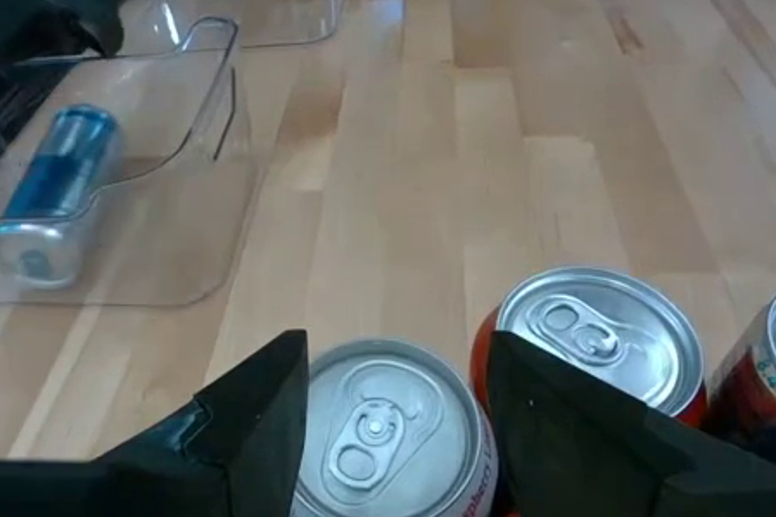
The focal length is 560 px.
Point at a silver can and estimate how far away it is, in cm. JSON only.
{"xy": [45, 201], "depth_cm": 34.5}
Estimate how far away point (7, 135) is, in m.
0.495
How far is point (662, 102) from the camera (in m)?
0.427
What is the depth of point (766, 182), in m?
0.358
